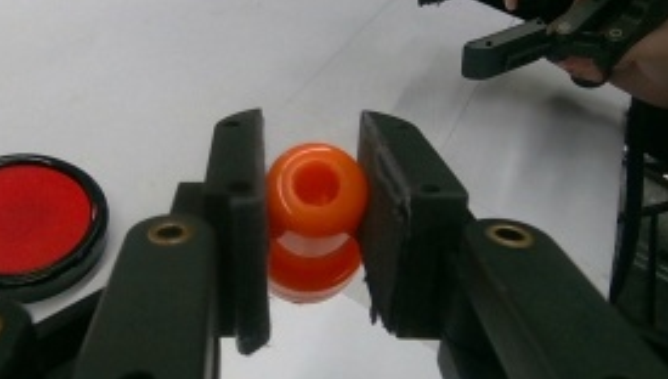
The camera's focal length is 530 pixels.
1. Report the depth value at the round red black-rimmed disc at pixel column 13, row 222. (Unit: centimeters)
Estimated at 19.2 centimetres.
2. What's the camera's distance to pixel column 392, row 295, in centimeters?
Somewhere near 8.7 centimetres.
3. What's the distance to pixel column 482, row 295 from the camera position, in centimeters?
Maybe 7.1 centimetres.
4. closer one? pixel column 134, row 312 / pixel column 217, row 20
Pixel column 134, row 312, I think.
